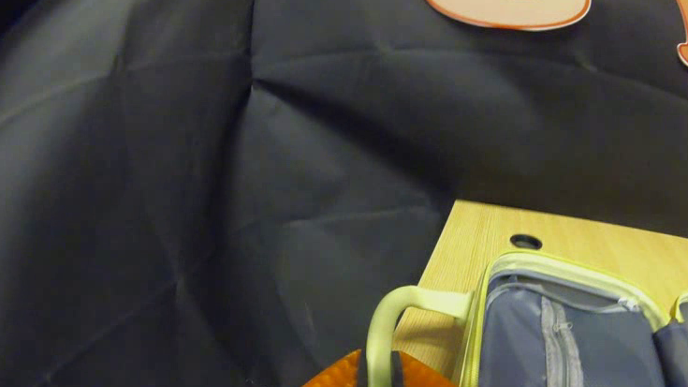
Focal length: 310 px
The camera sees the surface at (516, 61) at a depth of 41.3 centimeters.
From the lens, the suitcase @ (577, 358) is about 16.3 centimeters away.
The distance separating the suitcase @ (577, 358) and the surface at (418, 215) is roughly 45.9 centimeters.
The distance from the camera to the surface at (408, 240) is 60.1 centimeters.
The picture puts the surface at (418, 215) at a depth of 60.7 centimeters.
From the viewpoint of this photo, the surface at (150, 85) is 40.3 centimeters away.
The scene depth at the surface at (451, 88) is 49.5 centimeters.
The range from the camera to the surface at (578, 384) is 13.8 centimeters.
